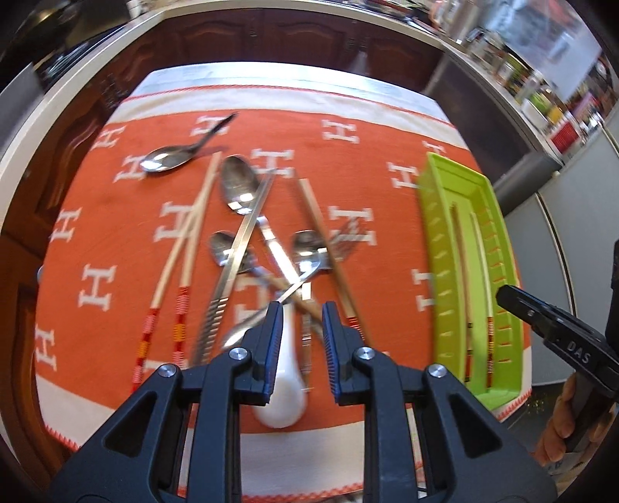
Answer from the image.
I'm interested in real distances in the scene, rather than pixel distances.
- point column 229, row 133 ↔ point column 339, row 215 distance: 17.4 cm.
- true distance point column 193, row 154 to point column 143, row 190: 7.1 cm.
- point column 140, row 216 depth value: 20.6 cm.
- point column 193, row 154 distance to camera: 24.2 cm.
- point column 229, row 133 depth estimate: 27.1 cm.
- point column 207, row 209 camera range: 22.3 cm.
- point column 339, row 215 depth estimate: 24.4 cm.
